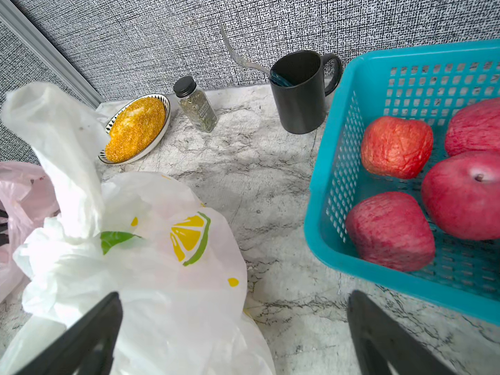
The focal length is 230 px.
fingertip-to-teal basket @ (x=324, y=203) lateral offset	0.085m right
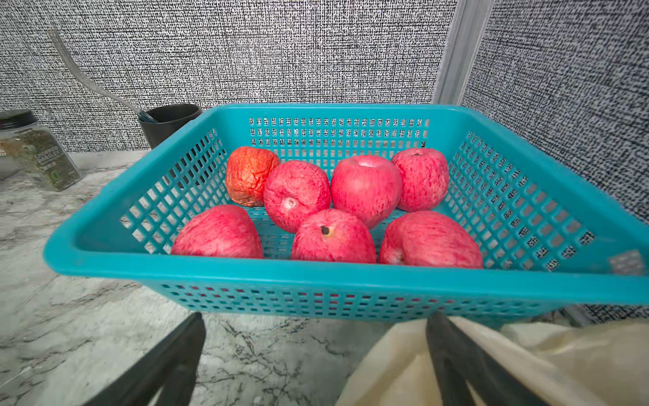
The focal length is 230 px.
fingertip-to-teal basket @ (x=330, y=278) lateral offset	0.006m right
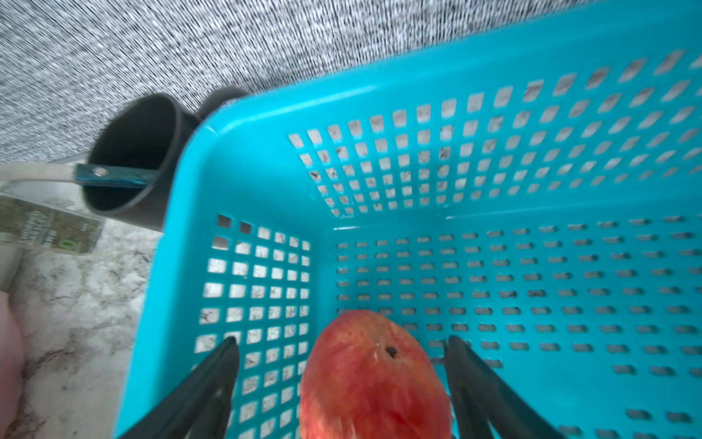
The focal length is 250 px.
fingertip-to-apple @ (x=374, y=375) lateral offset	0.012m right
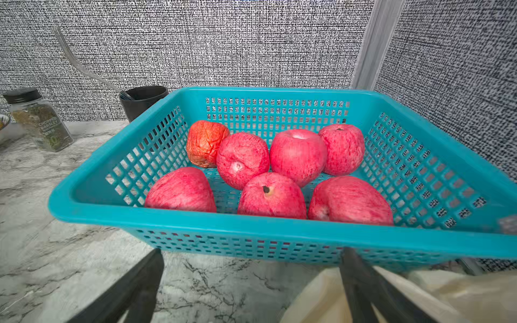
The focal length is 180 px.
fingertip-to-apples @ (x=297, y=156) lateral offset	0.057m right
